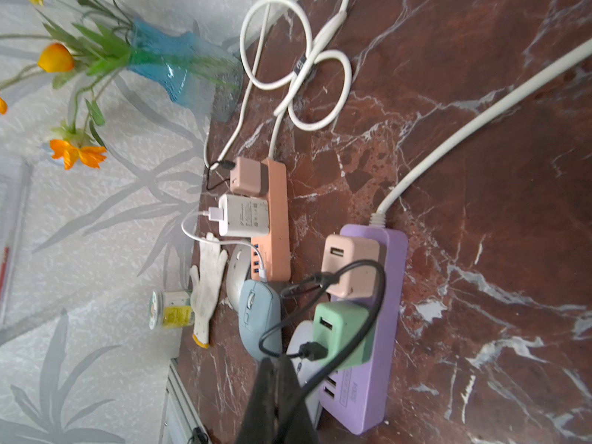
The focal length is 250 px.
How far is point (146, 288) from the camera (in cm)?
63.0
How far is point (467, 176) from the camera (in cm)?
18.7
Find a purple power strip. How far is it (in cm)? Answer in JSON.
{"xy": [358, 403], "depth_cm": 20.4}
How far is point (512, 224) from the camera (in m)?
0.164
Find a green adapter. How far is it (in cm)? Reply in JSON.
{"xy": [340, 317], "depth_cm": 17.4}
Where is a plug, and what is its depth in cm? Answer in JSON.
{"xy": [249, 174], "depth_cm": 32.2}
